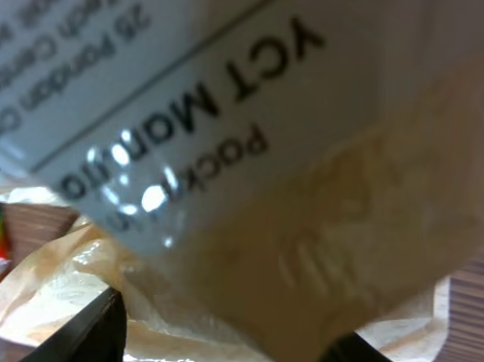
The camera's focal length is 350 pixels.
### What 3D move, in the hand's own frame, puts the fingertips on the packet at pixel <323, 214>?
Right: 3.0 centimetres, up: 2.5 centimetres, forward: 0.6 centimetres.

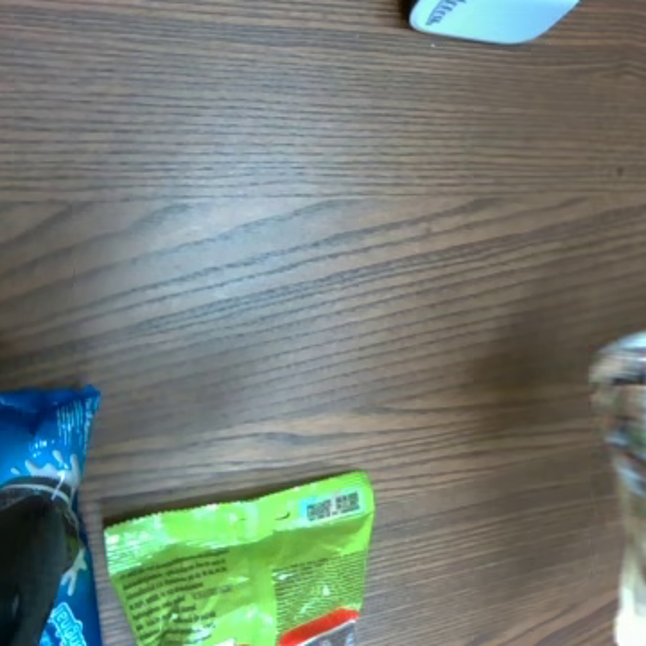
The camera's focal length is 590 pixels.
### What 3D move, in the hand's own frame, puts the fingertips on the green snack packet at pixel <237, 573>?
Left: 6.4 centimetres, down: 17.6 centimetres, forward: 14.3 centimetres.

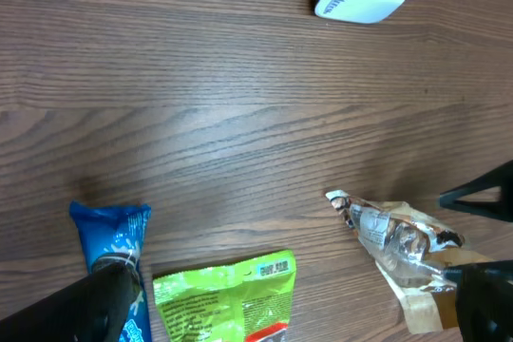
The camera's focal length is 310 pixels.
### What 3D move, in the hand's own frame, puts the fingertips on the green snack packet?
Left: 6.4 centimetres, down: 17.6 centimetres, forward: 14.3 centimetres.

